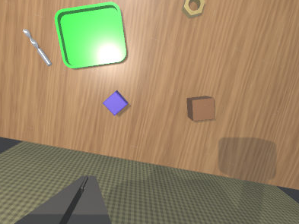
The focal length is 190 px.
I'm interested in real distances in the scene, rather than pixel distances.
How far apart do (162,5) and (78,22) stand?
0.15 m

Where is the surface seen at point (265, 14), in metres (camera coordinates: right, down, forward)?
(0.207, -0.175, 0.360)

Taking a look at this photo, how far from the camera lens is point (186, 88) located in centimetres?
37.4

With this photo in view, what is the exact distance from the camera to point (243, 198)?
46.3 cm

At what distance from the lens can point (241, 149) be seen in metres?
0.41

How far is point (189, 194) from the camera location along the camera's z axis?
427 millimetres

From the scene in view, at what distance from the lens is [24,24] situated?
1.094 ft

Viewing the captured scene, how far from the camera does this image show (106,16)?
0.34 metres

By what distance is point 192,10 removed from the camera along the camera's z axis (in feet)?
1.15

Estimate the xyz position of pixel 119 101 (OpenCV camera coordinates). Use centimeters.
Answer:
(-5.4, -1.9, 33.8)

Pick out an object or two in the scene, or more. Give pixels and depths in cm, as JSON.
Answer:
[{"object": "tray", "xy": [90, 35], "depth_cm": 34.2}, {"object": "nut", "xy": [197, 1], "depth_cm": 33.9}, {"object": "block", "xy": [115, 102], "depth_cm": 33.8}]

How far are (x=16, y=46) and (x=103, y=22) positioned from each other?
0.560ft

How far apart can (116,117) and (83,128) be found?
73 millimetres

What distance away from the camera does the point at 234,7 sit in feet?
1.16
